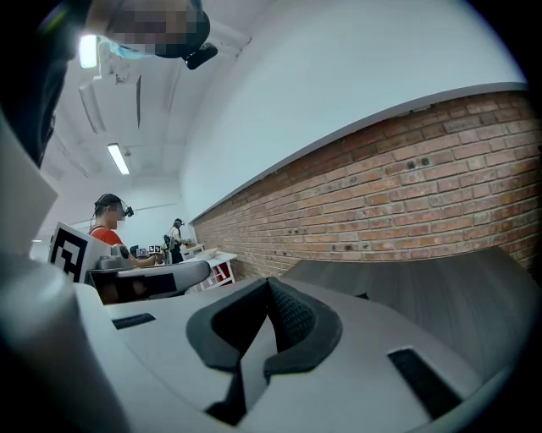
**Question:** Along the viewing direction, how far away is the point at column 215, row 194, in cm?
**Answer:** Around 143.5cm

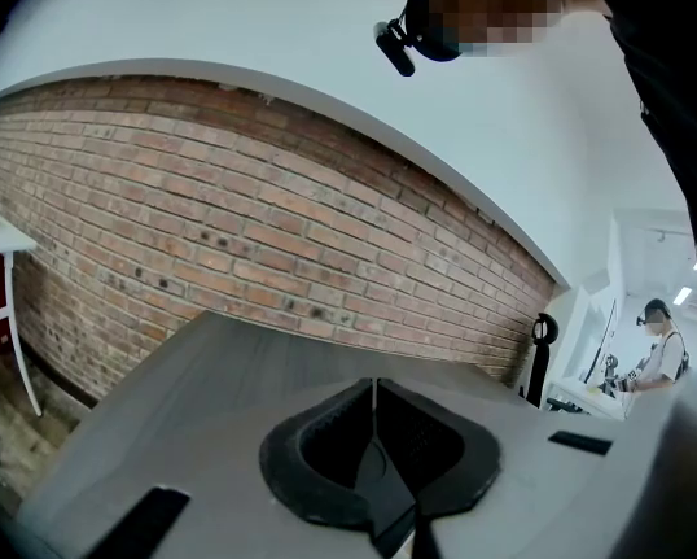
**Question:** Along the viewing direction, how far away is the point at column 464, row 186, in cm?
**Answer:** Around 55.6cm

